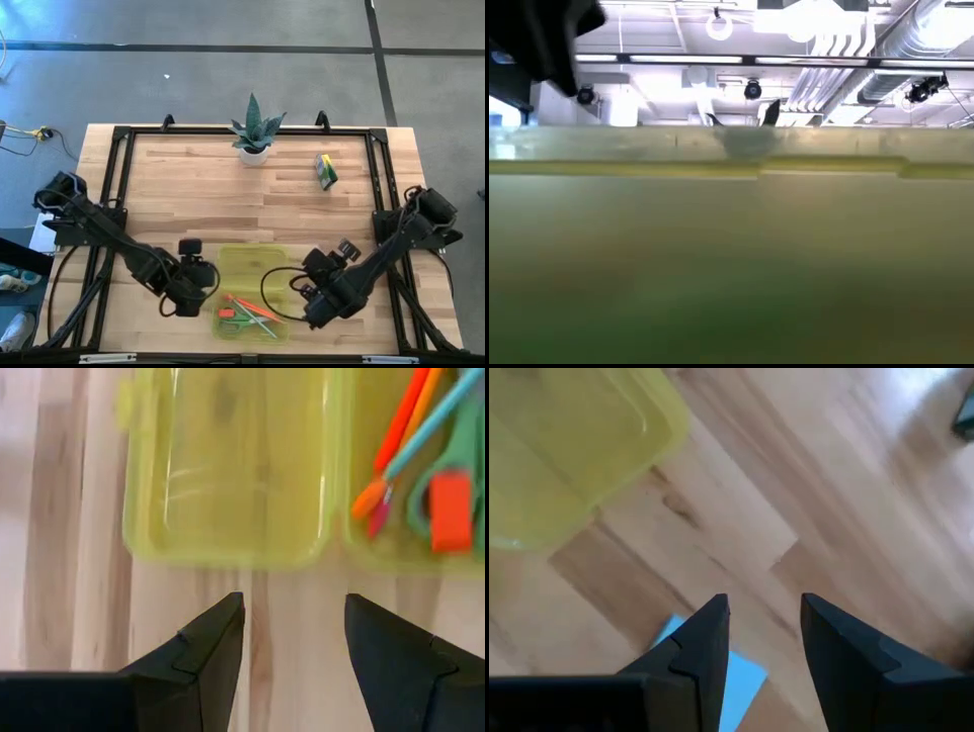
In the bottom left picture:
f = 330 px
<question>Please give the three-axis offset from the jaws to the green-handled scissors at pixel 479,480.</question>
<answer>Right: 115 millimeters; up: 30 millimeters; forward: 101 millimeters.</answer>
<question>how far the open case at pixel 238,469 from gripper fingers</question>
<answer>~143 millimeters.</answer>
